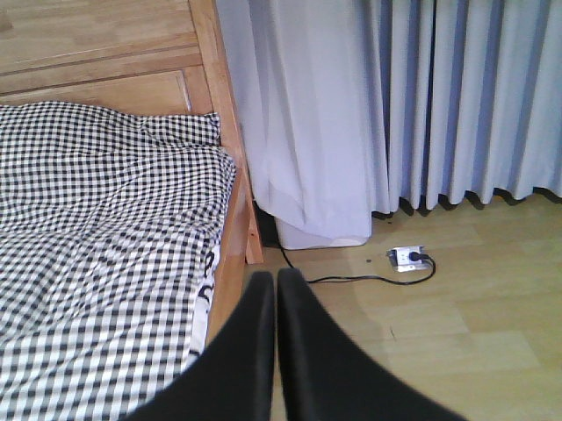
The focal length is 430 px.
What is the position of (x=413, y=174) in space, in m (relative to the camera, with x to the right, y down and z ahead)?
(0.530, -0.068, 1.638)

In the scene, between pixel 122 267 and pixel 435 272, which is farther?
pixel 435 272

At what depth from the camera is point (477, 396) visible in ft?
3.50

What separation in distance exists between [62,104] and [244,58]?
1.811 feet

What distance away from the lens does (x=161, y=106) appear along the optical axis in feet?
4.34

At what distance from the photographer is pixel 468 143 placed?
1.58 m

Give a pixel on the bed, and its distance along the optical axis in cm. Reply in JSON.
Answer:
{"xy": [106, 219], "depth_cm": 98.6}

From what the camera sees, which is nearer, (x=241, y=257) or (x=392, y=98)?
(x=241, y=257)

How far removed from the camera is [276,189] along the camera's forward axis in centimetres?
146.7

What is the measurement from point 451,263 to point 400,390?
154.6cm

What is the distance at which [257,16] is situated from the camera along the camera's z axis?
1328 millimetres

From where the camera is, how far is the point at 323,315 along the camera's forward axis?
92 millimetres

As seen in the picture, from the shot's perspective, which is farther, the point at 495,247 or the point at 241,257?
the point at 495,247

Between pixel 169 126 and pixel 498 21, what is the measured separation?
3.601 feet

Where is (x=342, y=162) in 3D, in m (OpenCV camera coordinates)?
(0.238, -0.099, 1.459)

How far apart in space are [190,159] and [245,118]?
329 mm

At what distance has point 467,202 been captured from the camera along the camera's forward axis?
1.77 m

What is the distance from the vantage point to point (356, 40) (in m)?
1.33
